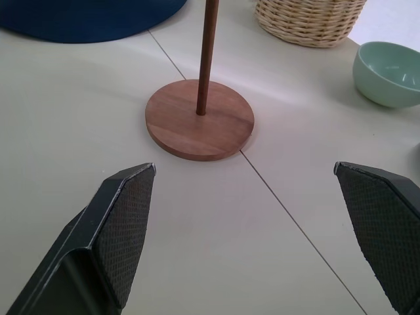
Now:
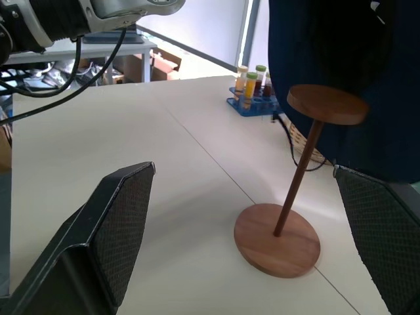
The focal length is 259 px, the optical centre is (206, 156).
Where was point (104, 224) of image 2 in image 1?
on the gripper
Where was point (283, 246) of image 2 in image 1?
[204, 126]
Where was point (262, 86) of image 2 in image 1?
out of view
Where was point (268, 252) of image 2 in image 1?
[182, 131]
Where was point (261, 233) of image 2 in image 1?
[180, 110]
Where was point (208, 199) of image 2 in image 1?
[124, 72]
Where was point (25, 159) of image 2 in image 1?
out of view
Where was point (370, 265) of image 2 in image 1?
on the gripper
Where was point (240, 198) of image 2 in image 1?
[168, 74]
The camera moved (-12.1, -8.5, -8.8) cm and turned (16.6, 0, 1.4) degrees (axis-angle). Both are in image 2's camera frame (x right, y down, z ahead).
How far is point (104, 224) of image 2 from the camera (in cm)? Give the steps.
Same point in image 1: it moves with the camera, so can't triangulate
Depth: about 6.2 cm
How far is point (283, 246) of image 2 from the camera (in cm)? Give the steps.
Same point in image 1: (204, 126)
Lens distortion: small
Without the rotation = (204, 126) rotated by (-16.6, 0, -1.4) degrees = (204, 202)
Parallax in x = 204 - 283 = -79 px
Pixels from centre = 204 - 206 = -2 px
Depth = (focal length * move right - pixels from centre * move ahead) / parallax = (259 * (-12.1) - (-2) * (-8.8)) / (-79) = (-3133.9 - 17.6) / (-79) = -3151.5 / (-79) = 39.9 cm
